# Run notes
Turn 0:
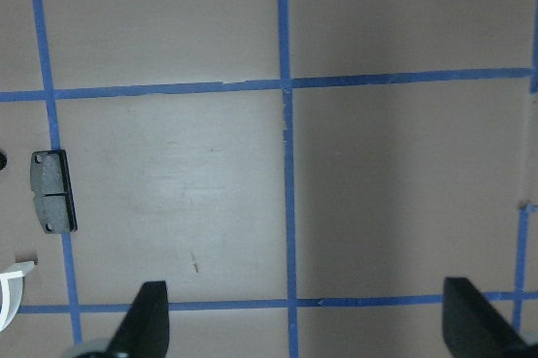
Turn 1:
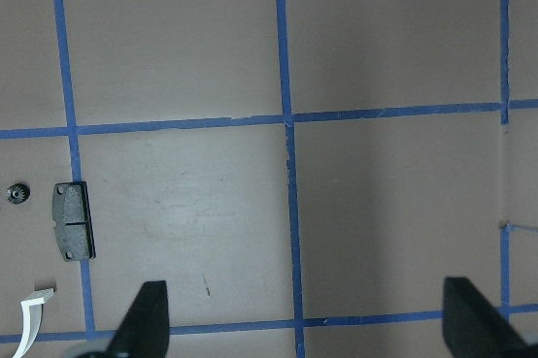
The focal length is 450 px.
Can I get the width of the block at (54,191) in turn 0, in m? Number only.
0.040
